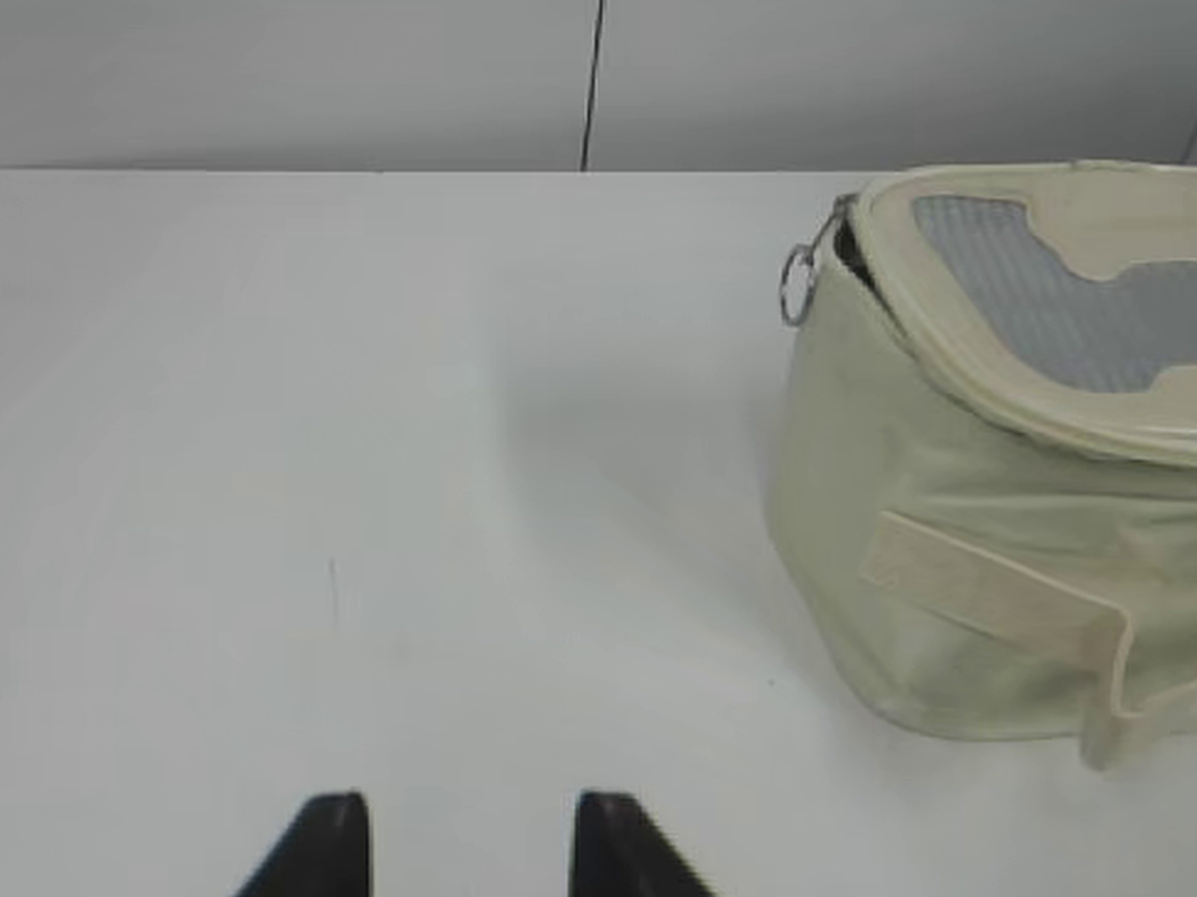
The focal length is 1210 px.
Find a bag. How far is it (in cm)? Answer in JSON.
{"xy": [984, 544], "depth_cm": 33.7}
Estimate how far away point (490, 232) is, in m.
0.63
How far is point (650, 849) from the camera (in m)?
0.10
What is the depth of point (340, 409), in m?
0.53
